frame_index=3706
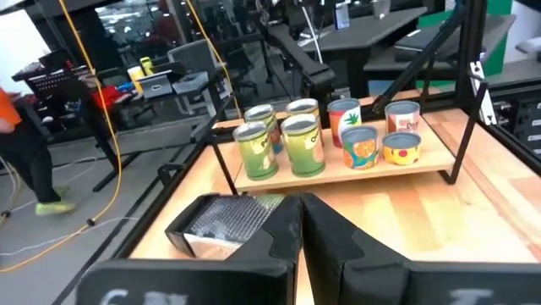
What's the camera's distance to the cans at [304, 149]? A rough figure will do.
about 476 millimeters
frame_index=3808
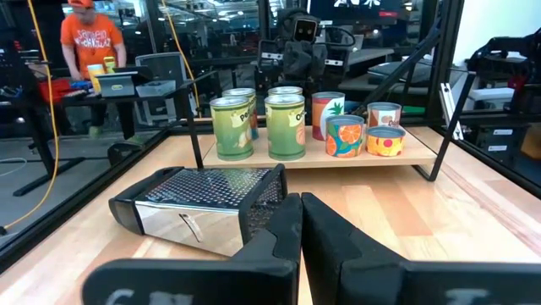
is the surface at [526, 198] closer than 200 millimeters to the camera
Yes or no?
no
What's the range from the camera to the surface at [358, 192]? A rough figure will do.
about 443 millimeters
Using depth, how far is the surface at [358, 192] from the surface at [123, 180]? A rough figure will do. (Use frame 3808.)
about 441 millimeters
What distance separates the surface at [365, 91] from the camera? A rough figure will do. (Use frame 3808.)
about 962 millimeters
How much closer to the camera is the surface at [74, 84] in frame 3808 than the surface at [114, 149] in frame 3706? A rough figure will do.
1103 millimeters
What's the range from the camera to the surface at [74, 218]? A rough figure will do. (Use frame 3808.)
about 424 millimeters
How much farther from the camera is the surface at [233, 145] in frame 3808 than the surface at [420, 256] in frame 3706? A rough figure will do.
95 millimeters
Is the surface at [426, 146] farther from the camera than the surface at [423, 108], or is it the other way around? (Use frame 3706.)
the surface at [423, 108]
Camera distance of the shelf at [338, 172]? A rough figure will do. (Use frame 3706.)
about 498 millimeters
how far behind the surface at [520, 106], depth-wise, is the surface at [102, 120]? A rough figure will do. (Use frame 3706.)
about 2254 millimeters
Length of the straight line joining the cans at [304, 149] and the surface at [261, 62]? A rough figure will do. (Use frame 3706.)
about 3430 millimeters
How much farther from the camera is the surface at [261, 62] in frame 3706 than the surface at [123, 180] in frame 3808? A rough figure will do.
3136 millimeters
